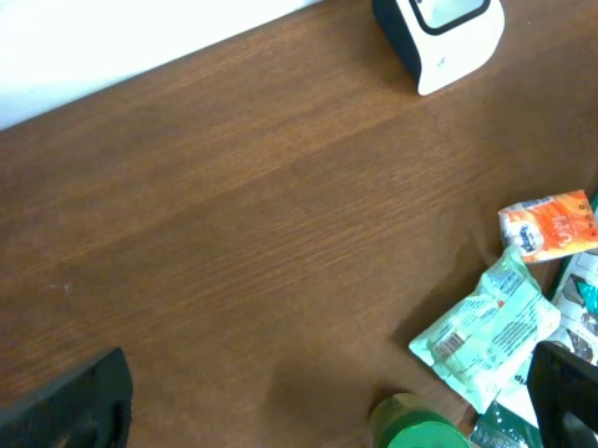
What advance is still needed to bring the fingertips level with the green package seen at <476, 344>? 19.1cm
is the green package seen at <476, 344> left of the jaws nope
